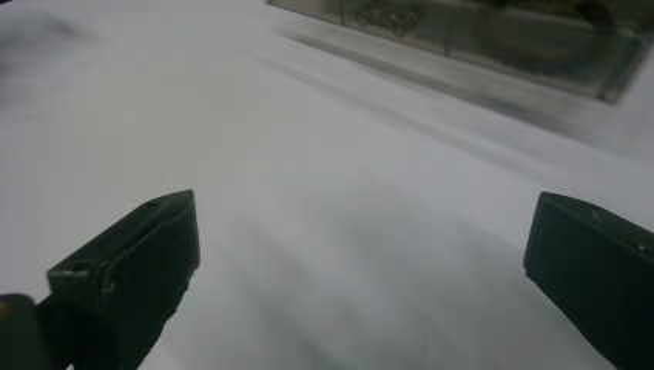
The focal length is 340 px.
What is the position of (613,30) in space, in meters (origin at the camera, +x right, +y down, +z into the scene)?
(0.110, -0.060, 0.129)

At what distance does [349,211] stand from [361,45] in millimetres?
157

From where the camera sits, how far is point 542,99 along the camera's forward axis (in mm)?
198

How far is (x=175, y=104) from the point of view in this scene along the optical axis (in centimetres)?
24.0

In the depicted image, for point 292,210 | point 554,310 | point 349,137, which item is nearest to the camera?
point 554,310

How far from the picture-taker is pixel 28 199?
0.20 meters

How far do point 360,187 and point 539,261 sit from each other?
96 millimetres

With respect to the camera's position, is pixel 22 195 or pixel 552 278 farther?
pixel 22 195

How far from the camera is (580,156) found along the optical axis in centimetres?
16.7

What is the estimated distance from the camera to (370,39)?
0.874 feet

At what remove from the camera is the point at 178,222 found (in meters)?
0.08

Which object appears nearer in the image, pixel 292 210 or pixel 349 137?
pixel 292 210

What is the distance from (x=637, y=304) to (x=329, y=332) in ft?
0.31

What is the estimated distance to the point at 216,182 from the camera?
186 millimetres

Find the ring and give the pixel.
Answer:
[539, 26]

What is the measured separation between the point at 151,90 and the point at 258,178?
13.9cm

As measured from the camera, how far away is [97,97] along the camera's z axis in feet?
0.85

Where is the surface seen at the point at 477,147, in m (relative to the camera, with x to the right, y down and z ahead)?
(0.081, -0.020, 0.179)

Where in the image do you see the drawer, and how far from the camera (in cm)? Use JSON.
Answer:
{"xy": [494, 37], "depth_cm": 15.5}
